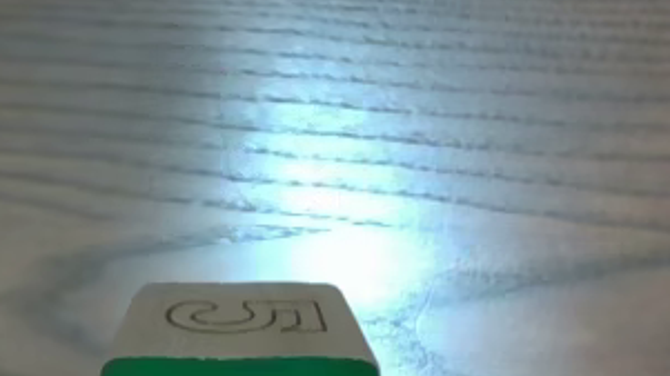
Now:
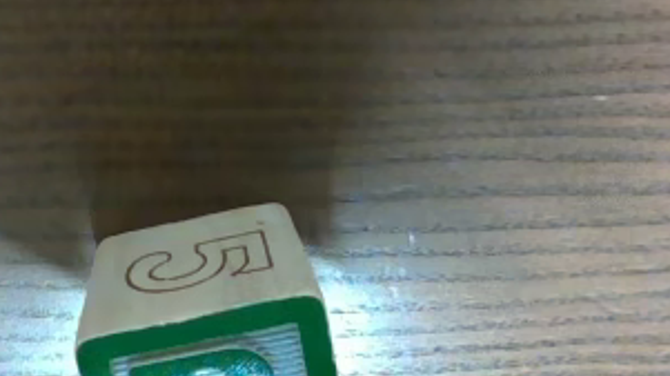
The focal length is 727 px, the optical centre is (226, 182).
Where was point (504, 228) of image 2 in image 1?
out of view
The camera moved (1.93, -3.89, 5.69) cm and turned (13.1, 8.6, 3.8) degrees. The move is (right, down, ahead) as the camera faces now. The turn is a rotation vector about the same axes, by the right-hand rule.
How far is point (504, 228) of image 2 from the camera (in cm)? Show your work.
Same point in image 1: out of view, so can't triangulate
Estimated depth ≈ 11.6 cm
